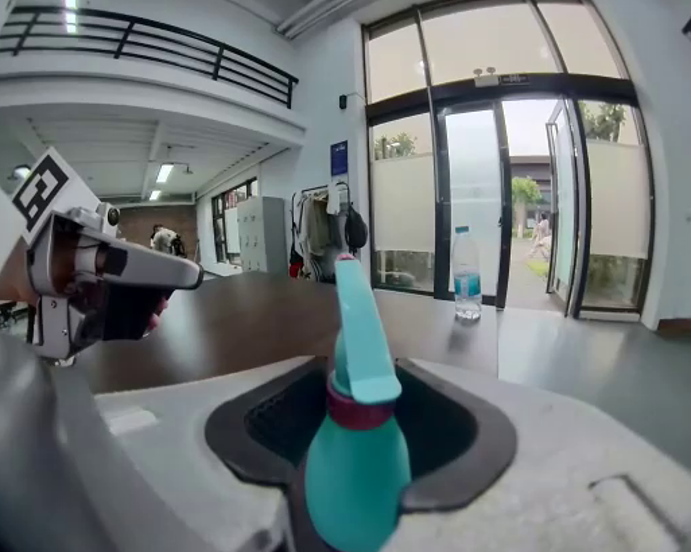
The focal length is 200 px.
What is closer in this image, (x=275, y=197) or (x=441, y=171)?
(x=441, y=171)

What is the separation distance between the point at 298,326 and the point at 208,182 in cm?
633.8

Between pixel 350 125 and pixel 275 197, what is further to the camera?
pixel 275 197

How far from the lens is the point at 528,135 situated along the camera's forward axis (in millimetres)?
1463

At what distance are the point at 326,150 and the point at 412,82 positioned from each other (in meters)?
1.462

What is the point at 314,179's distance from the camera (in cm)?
273.4

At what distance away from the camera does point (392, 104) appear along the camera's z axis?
6.739ft

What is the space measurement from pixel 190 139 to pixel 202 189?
330.6cm

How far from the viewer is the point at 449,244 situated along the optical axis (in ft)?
7.093

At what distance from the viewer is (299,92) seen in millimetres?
2552

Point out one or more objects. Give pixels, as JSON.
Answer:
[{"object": "water bottle", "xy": [466, 272]}, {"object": "spray bottle", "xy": [356, 461]}]

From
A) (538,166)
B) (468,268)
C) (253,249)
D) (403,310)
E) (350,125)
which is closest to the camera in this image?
(468,268)

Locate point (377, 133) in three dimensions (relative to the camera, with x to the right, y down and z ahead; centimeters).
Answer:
(41.2, -190.9, 235.1)

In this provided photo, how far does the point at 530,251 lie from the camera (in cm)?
184.5

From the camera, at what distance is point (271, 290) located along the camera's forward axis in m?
0.771

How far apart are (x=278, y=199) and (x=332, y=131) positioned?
1.372m

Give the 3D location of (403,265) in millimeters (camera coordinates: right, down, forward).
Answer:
(765, -128, 2625)

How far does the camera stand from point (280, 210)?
320.7cm
